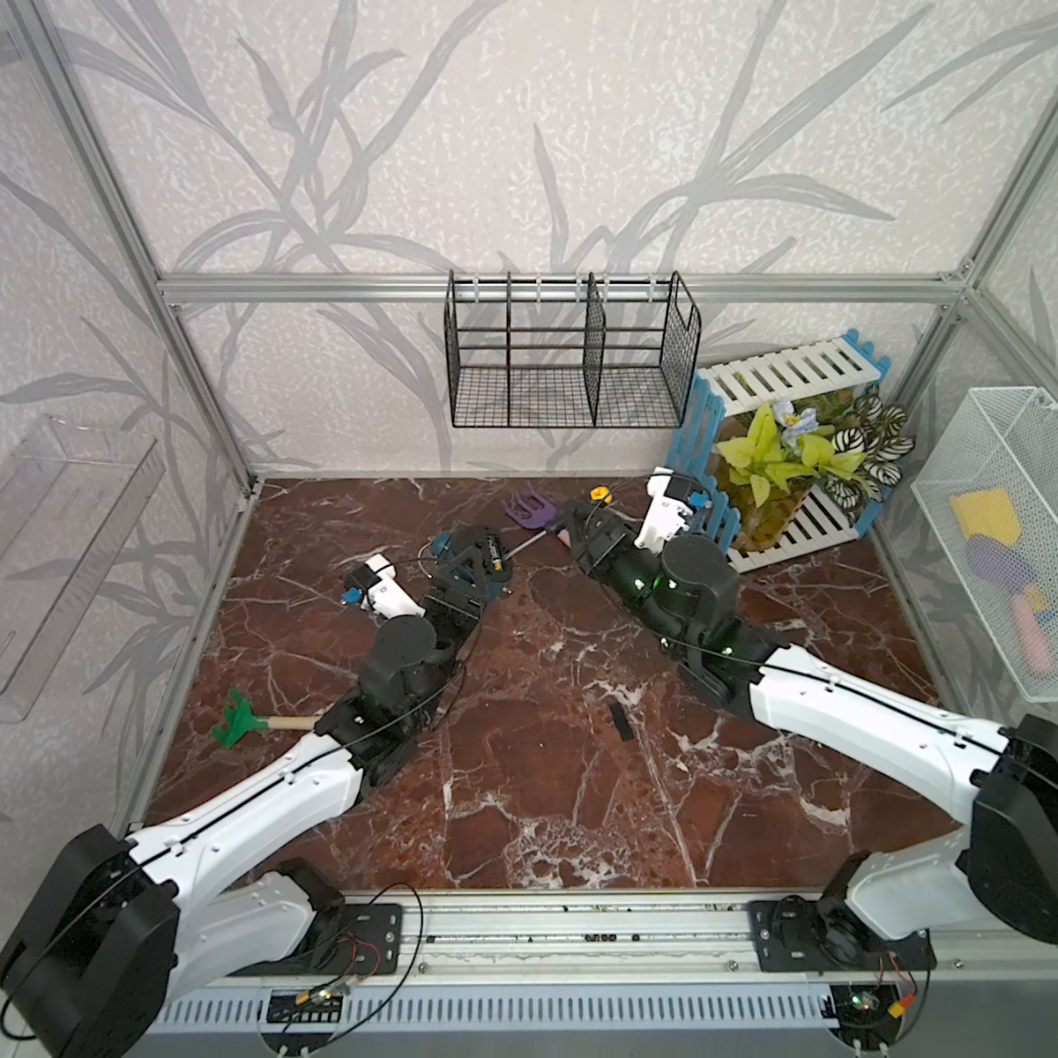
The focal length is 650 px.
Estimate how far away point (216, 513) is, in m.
1.188
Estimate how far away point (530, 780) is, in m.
0.874
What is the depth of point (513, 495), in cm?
120.1
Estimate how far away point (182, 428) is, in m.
1.069
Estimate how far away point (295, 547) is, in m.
1.132
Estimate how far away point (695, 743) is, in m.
0.905
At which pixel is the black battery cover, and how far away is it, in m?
(621, 722), 0.931 m
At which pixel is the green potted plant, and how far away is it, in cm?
(843, 447), 89.9 cm
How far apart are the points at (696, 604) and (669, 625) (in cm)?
5.3
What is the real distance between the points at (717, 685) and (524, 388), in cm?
66.2
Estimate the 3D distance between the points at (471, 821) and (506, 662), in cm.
23.2
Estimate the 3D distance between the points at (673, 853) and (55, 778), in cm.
76.4
